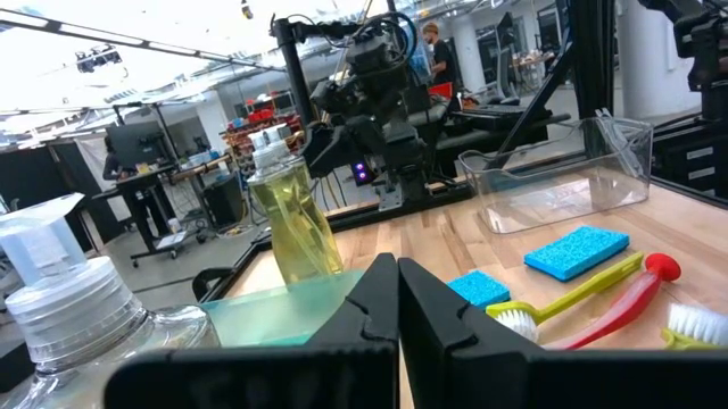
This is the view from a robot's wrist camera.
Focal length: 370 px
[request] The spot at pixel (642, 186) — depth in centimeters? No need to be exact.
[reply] 51
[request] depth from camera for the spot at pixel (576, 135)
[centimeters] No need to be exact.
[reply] 64
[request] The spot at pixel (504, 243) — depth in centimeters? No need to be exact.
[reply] 52
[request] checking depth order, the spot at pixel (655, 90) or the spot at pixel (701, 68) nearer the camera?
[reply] spot at pixel (701, 68)
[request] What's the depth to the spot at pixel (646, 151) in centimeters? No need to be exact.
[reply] 51
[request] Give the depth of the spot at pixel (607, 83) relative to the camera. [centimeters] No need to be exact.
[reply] 65
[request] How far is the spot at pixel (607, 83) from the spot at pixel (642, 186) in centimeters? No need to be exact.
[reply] 24
